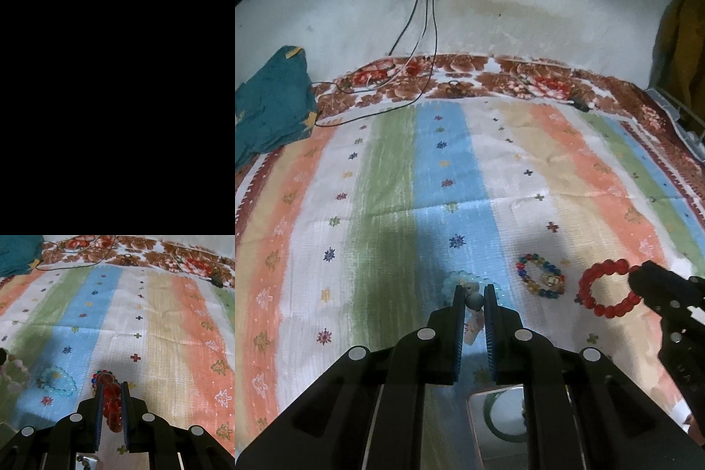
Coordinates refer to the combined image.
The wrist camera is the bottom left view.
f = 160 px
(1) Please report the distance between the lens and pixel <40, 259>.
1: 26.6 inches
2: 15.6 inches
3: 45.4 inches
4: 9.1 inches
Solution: 1: 26.6 inches
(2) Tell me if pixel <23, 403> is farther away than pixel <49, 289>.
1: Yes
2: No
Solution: 2: No
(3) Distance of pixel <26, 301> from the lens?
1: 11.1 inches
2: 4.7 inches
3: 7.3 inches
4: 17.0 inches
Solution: 4: 17.0 inches
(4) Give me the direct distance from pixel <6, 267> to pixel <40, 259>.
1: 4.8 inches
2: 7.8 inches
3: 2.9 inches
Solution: 2: 7.8 inches
